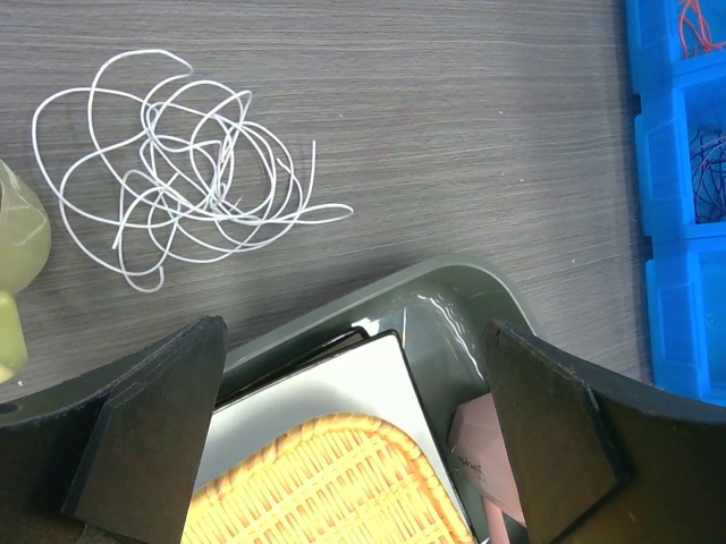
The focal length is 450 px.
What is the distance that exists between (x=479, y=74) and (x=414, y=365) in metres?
0.262

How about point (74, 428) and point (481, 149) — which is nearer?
point (74, 428)

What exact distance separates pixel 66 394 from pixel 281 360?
0.657 ft

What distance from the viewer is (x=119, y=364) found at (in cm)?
10.0

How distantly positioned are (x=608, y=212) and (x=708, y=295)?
16.2cm

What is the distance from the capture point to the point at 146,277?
282 millimetres

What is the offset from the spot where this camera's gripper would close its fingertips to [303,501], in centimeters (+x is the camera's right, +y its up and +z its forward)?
(-3.0, -10.7, 9.4)

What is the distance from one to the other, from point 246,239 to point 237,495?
0.522 ft

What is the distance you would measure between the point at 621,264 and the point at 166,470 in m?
0.452

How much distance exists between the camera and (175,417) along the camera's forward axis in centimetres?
10.9

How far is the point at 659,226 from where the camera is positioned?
1.378 feet

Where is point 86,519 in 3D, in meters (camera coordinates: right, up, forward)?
(-0.047, -0.042, 0.074)

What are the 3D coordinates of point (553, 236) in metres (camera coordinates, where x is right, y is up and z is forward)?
(0.174, 0.035, 0.408)

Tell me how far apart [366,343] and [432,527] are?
11.4cm

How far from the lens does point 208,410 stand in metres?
0.133

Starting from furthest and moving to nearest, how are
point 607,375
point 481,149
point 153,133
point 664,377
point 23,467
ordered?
point 664,377, point 481,149, point 153,133, point 607,375, point 23,467

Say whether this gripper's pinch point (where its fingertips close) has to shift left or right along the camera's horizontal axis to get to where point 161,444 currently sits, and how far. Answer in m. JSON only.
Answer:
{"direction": "left", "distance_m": 0.043}

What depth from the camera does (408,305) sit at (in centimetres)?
34.2

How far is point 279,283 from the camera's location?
1.025ft

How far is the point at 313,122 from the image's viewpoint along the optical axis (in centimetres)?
33.3

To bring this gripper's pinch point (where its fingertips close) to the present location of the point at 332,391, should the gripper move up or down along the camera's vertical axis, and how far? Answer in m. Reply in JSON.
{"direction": "down", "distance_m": 0.056}

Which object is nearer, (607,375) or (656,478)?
(656,478)

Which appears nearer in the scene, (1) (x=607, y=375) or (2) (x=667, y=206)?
(1) (x=607, y=375)

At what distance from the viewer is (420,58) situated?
372mm

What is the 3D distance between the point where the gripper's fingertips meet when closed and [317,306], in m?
0.175

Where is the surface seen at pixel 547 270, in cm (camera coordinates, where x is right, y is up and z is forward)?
(16.6, 0.4, 40.2)

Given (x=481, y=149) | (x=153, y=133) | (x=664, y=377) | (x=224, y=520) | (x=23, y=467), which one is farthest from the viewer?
(x=664, y=377)
